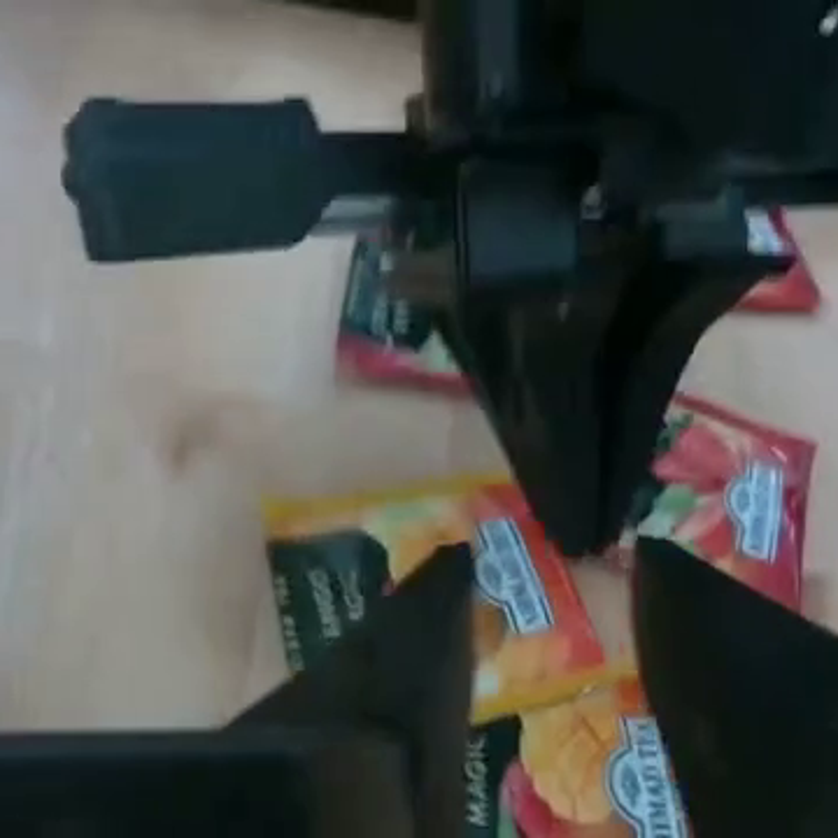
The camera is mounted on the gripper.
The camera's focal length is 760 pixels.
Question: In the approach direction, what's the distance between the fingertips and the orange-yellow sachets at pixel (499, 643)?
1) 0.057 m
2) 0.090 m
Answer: 1) 0.057 m

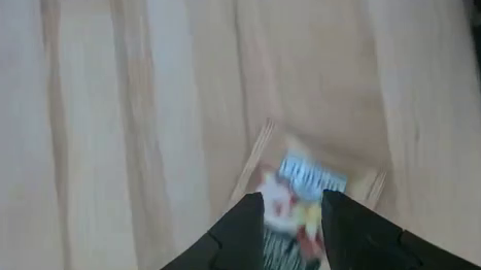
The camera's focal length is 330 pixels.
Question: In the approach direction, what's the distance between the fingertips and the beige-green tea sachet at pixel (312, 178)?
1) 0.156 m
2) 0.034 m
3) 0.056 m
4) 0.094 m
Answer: 3) 0.056 m

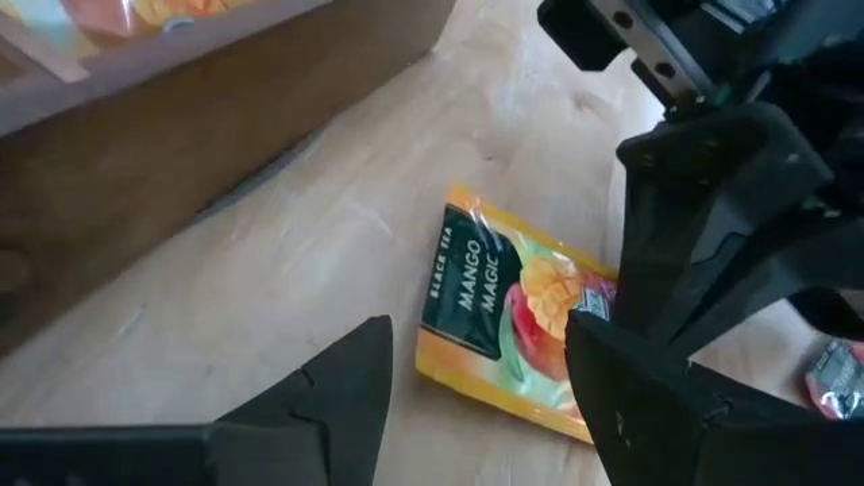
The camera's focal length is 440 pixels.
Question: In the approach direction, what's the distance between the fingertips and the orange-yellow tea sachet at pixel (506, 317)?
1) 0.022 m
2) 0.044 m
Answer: 1) 0.022 m

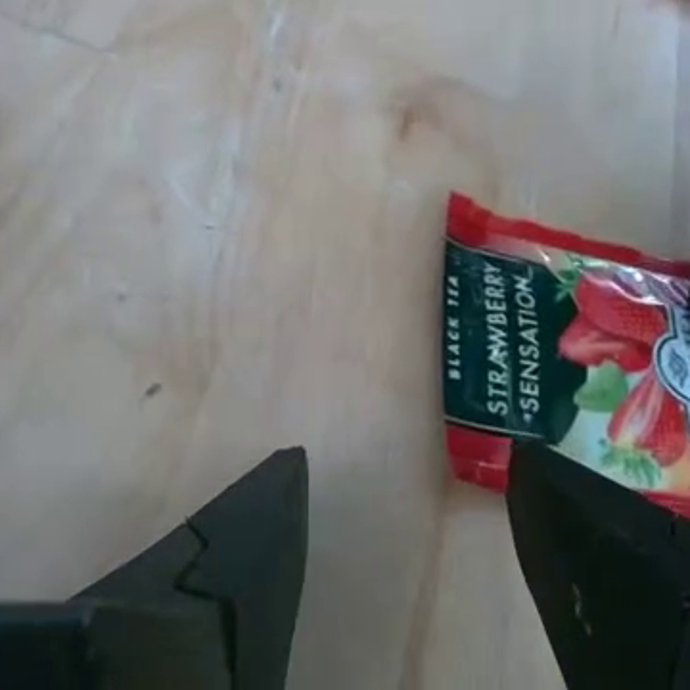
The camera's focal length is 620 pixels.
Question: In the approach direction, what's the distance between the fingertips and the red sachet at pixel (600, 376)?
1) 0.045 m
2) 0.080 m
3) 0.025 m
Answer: 3) 0.025 m

